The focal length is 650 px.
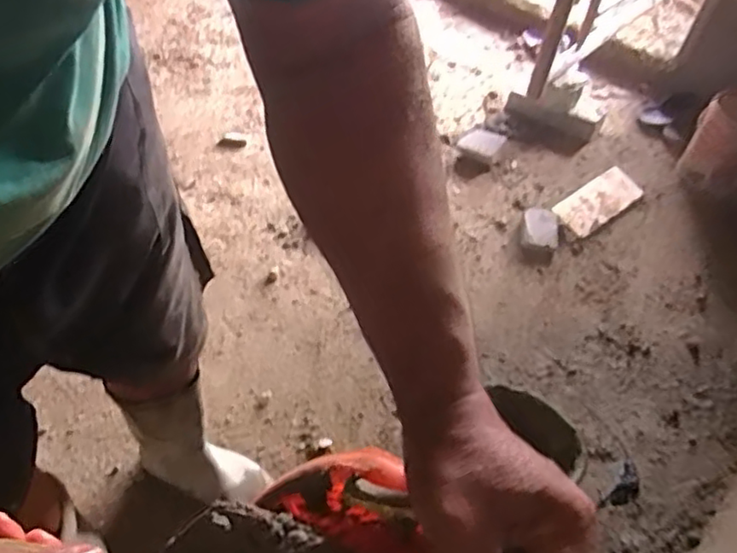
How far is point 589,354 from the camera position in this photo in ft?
4.499

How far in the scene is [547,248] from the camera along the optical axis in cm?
154.8

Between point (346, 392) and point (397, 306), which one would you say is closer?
point (397, 306)

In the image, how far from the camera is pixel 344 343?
1.306 m

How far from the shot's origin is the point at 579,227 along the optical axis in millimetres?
1606

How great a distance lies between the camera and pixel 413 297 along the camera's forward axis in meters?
0.352

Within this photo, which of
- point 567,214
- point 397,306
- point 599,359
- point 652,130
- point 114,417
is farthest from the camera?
point 652,130

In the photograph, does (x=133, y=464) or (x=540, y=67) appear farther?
(x=540, y=67)

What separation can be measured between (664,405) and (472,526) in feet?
3.730

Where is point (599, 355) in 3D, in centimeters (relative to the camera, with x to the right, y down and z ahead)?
(45.7, 16.1, 136.8)

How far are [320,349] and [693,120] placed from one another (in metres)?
1.140

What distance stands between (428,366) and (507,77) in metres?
1.925

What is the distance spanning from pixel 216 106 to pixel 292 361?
0.913 m

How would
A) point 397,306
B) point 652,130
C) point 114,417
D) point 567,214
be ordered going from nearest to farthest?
point 397,306 < point 114,417 < point 567,214 < point 652,130

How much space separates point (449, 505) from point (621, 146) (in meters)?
1.714

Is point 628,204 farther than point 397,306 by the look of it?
Yes

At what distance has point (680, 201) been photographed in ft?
5.440

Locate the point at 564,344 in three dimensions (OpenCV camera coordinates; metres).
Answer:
(0.396, 0.141, 1.391)

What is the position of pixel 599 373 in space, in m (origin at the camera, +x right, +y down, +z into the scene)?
(0.437, 0.188, 1.306)

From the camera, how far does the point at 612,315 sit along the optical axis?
143.3 cm

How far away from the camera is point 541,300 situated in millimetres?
1461

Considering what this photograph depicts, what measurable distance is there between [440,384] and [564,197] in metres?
1.422

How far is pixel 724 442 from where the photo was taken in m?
1.243
